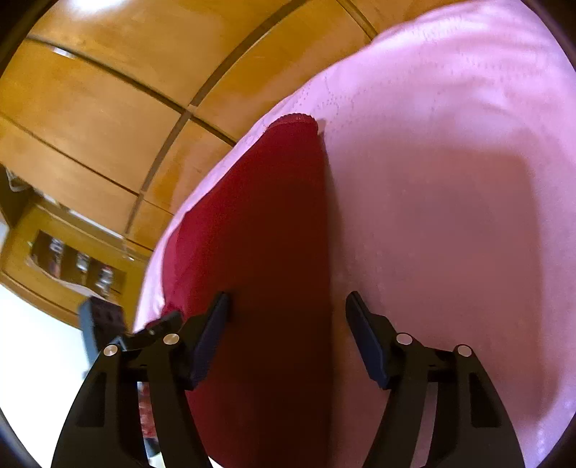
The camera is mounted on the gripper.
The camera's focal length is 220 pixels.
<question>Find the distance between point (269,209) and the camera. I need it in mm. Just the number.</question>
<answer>146</answer>
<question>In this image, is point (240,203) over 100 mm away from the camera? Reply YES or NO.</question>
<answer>YES</answer>
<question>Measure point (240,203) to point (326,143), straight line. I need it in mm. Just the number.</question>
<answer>100</answer>
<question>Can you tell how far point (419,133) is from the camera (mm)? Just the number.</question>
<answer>120</answer>
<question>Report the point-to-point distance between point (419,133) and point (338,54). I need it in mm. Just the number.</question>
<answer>321</answer>
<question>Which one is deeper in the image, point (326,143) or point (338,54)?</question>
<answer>point (338,54)</answer>
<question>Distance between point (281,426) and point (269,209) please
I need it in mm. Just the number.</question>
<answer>132</answer>
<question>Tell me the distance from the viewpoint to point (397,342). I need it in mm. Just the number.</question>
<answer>69</answer>
